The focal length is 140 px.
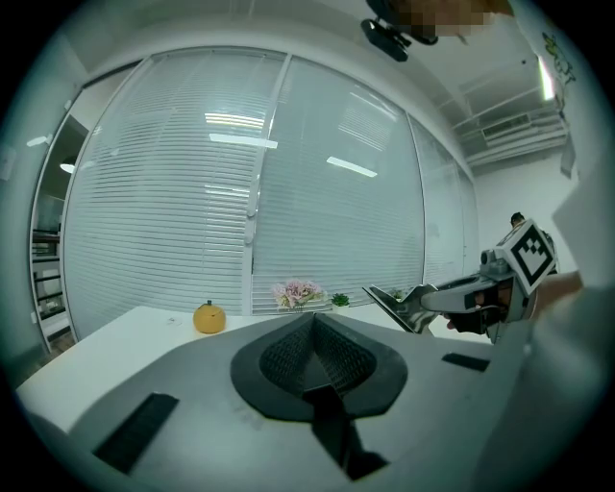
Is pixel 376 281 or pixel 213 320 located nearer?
pixel 213 320

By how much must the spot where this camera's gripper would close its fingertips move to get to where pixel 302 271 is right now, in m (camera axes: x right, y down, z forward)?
(-0.039, 0.055, 0.461)

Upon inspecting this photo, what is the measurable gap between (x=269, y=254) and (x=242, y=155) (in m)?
0.409

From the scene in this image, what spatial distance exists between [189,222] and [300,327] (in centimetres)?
56.8

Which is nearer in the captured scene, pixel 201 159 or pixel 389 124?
pixel 201 159

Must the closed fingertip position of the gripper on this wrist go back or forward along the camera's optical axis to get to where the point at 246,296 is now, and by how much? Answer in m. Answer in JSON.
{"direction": "forward", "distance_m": 0.378}

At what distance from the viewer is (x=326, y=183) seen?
0.616m

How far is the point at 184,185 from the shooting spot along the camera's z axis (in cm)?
42.2

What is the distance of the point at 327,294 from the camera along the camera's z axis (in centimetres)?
60.6

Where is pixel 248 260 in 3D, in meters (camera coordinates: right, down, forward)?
(-0.220, 0.060, 0.494)

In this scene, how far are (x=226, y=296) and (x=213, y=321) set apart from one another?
140 millimetres

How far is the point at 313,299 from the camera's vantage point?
55.8 centimetres

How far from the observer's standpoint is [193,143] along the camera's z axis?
42.6cm

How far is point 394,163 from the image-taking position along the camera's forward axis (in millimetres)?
803

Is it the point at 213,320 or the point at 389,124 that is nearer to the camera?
the point at 213,320

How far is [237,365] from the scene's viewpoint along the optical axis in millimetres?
43

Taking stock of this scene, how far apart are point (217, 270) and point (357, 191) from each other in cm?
70.4

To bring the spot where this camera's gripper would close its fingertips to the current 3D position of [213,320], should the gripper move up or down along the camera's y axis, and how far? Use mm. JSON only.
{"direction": "down", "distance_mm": 162}

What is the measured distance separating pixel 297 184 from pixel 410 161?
95.6 centimetres

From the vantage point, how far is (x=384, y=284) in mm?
736

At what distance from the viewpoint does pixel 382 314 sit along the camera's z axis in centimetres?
55.2

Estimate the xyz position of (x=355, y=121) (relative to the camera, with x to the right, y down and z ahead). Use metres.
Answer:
(0.272, -0.743, 0.699)

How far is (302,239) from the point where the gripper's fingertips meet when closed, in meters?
0.471

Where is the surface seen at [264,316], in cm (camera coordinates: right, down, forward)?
(-16.8, 27.0, 49.5)

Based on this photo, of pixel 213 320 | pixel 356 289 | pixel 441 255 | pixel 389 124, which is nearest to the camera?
pixel 213 320

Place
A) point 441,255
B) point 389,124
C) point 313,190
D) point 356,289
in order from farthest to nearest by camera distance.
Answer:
point 441,255 > point 389,124 > point 356,289 > point 313,190

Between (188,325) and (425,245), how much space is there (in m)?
1.362
